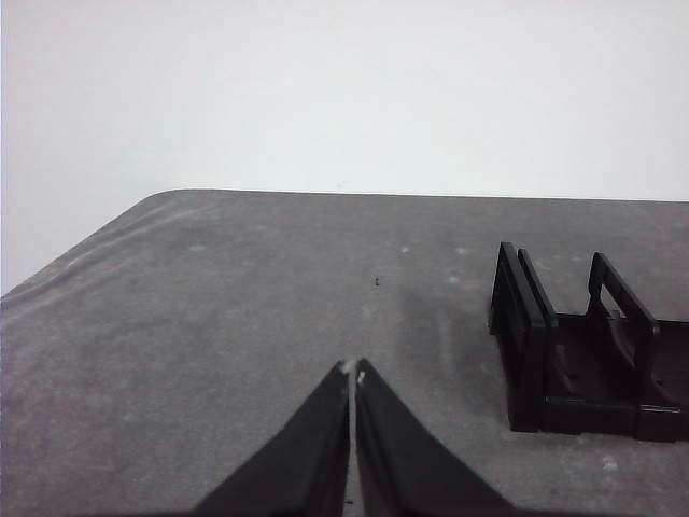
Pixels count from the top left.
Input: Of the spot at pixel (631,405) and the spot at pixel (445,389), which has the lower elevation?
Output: spot at pixel (445,389)
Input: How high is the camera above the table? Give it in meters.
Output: 0.229
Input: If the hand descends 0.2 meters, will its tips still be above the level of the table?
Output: Nope.
